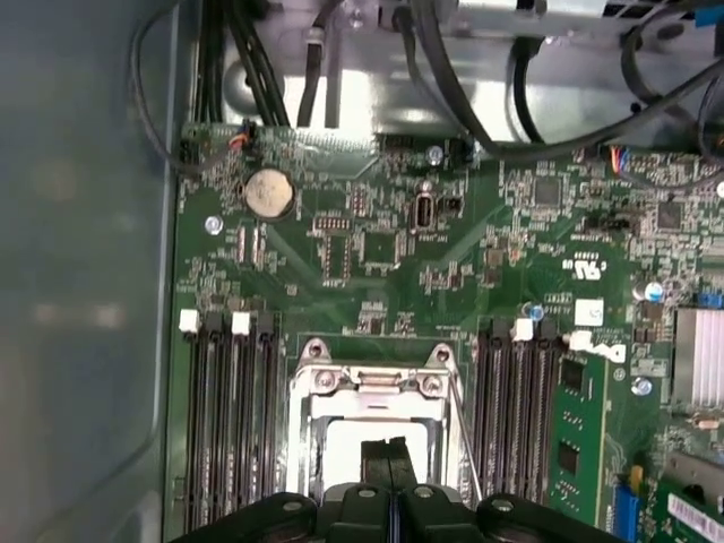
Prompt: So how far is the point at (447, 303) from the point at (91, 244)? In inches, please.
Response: 5.4 inches

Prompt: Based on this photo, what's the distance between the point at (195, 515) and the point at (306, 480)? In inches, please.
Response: 2.0 inches

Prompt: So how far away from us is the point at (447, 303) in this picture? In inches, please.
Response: 7.8 inches

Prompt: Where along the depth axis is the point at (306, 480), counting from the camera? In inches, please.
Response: 7.6 inches

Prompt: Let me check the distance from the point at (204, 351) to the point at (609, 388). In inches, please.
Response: 7.1 inches

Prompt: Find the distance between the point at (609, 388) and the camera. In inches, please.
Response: 8.0 inches

